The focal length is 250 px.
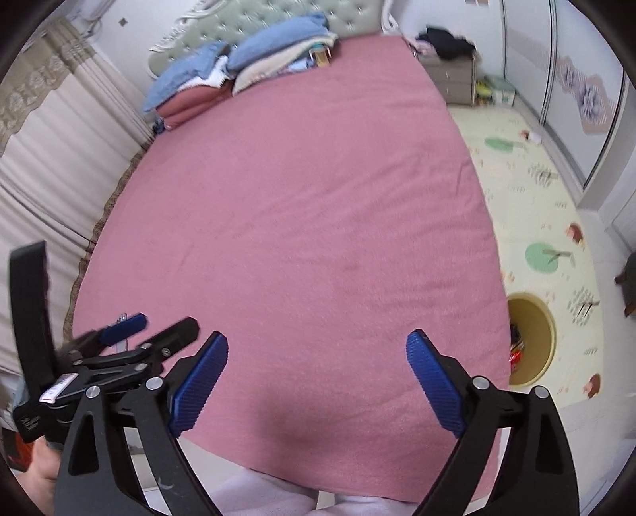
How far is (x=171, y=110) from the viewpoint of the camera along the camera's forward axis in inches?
48.54

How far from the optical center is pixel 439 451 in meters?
0.266

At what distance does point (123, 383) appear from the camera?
0.261 feet

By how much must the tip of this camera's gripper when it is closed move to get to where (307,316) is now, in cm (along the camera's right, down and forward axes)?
(-1.8, 5.6, 32.0)

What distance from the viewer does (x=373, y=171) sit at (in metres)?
0.545

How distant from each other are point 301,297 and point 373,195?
26.9 cm

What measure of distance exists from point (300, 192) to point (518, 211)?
3.425ft

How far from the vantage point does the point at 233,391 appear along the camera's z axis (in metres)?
0.427

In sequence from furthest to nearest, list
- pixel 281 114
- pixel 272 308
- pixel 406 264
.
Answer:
1. pixel 281 114
2. pixel 272 308
3. pixel 406 264

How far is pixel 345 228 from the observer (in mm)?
504

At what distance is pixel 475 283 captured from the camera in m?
0.373

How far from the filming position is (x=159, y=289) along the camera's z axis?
2.082 feet

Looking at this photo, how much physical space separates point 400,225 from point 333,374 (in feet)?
1.020

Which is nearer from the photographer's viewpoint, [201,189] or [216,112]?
[201,189]

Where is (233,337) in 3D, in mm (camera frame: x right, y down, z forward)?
(-178, 150, 483)

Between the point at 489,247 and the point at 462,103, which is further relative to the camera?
the point at 462,103

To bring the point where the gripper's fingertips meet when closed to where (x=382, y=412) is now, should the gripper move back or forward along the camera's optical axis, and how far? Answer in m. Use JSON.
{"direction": "forward", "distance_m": 0.201}

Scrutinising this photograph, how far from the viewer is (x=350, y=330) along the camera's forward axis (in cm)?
41.1

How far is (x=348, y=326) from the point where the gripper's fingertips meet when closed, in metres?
0.299

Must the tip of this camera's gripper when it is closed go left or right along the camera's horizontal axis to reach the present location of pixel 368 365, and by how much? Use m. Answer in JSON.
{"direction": "right", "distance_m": 0.084}

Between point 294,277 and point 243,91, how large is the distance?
1353 millimetres

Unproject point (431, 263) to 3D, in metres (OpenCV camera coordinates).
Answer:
(0.211, -0.006, 0.414)

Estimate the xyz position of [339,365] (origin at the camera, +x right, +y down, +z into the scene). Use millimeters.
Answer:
(39, 167, 390)

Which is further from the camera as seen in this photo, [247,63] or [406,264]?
[247,63]

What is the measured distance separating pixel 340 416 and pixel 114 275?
1.059 metres

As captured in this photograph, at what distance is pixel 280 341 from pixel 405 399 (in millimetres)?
250

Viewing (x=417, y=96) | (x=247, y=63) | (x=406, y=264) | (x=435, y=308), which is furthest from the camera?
(x=247, y=63)
